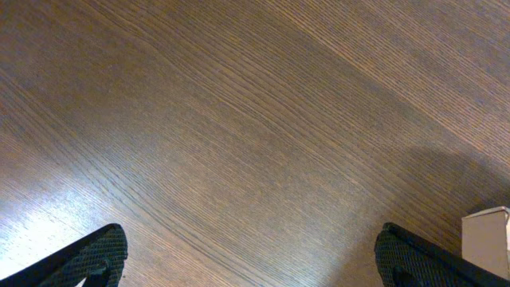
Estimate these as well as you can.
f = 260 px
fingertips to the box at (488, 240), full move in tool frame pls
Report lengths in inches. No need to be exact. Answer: 8 to the right, 4 down, 4 forward
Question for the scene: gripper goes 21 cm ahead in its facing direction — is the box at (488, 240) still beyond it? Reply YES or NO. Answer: NO
